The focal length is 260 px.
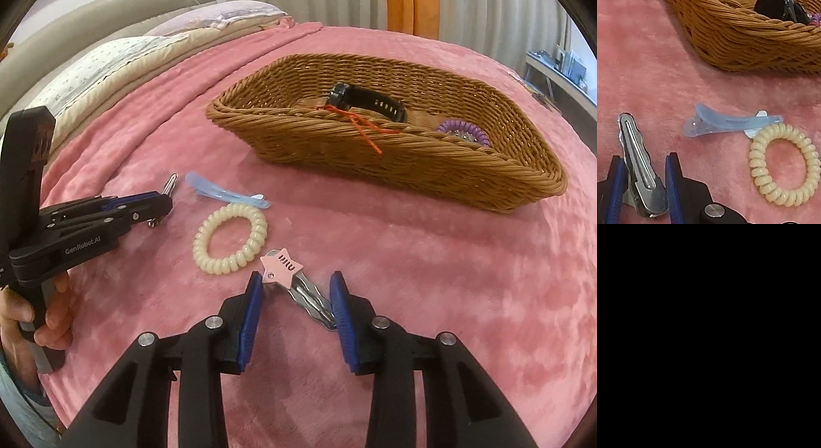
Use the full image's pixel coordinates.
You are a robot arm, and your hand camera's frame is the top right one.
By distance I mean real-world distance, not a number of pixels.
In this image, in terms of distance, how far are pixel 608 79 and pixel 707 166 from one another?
0.08 metres

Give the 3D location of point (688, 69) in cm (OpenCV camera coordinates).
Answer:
(-1.4, -3.0, 17.9)

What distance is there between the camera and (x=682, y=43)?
19.8cm

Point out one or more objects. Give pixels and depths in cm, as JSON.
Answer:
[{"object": "silver hair clip", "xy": [640, 166], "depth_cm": 11.6}]

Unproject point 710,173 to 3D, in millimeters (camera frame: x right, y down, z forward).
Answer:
(2, 33, 136)

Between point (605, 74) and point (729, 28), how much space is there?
8.1cm

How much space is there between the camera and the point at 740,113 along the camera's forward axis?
173mm

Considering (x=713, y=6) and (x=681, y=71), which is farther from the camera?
(x=681, y=71)

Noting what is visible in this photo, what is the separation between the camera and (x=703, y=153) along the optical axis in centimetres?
14.2

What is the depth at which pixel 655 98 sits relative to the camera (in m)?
0.15

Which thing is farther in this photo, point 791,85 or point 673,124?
point 791,85

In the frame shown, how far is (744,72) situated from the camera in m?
0.20

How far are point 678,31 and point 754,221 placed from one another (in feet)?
0.51

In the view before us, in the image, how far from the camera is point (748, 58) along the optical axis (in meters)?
0.18

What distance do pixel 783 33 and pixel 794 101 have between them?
0.08 meters

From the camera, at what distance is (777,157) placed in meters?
0.16

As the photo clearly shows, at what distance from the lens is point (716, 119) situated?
0.494ft

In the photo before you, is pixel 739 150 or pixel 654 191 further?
pixel 739 150
